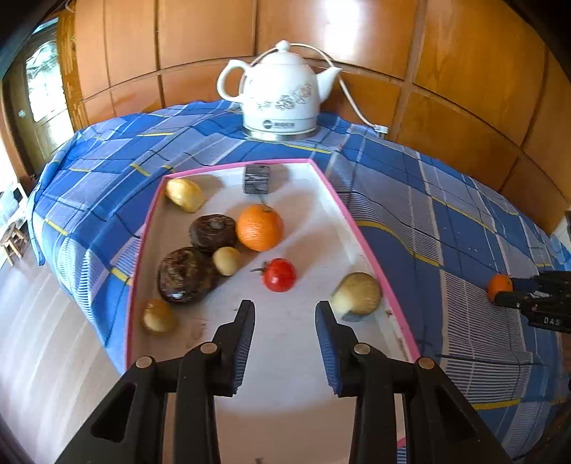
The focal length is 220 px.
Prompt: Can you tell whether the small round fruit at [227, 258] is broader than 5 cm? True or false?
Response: False.

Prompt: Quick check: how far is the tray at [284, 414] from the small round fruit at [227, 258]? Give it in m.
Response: 0.124 m.

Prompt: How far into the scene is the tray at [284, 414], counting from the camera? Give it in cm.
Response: 11.5 cm.

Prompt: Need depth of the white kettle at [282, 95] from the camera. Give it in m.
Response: 0.305 m.

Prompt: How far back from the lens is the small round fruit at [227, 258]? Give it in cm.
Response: 17.0 cm.

